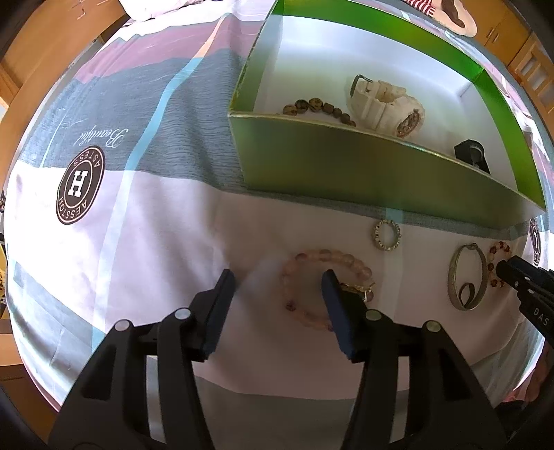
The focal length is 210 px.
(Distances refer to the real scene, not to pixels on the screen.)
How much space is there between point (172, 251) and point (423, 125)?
0.244 meters

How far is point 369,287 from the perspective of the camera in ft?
0.407

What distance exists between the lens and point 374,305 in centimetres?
12.1

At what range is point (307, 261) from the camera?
127 millimetres

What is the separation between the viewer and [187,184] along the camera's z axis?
0.135m

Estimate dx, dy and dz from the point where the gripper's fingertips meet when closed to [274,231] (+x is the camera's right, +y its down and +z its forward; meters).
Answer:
(-0.001, -0.028, 0.000)

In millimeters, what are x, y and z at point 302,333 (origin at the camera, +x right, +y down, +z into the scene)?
(15, 69, 116)

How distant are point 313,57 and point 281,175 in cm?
16.7

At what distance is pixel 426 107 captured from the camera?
0.168m

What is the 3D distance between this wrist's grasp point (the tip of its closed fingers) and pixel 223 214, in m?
0.051

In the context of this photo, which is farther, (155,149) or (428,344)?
(155,149)

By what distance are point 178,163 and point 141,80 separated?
152 mm

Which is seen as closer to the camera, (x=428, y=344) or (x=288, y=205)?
(x=428, y=344)

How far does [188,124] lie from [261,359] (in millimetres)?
178

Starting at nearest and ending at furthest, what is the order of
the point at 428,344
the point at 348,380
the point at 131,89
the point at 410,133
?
the point at 428,344 < the point at 348,380 < the point at 410,133 < the point at 131,89

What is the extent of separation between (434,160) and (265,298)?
11.5cm

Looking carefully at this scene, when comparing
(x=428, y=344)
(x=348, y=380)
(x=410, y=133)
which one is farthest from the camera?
(x=410, y=133)

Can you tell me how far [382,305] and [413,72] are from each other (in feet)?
0.897

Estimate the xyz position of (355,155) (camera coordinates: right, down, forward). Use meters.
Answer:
(0.033, -0.028, 0.083)

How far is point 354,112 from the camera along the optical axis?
148 mm

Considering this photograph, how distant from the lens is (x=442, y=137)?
6.24 inches

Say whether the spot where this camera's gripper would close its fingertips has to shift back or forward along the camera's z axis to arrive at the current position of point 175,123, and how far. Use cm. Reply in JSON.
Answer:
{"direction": "forward", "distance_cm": 1.9}

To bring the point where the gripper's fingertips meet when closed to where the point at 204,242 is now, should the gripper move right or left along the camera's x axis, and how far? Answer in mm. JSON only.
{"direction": "left", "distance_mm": 45}

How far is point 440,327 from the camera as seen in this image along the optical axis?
57mm

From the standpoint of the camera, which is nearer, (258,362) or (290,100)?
(258,362)

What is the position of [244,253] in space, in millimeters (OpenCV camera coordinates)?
(-19, 20, 126)

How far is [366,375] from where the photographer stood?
46 millimetres
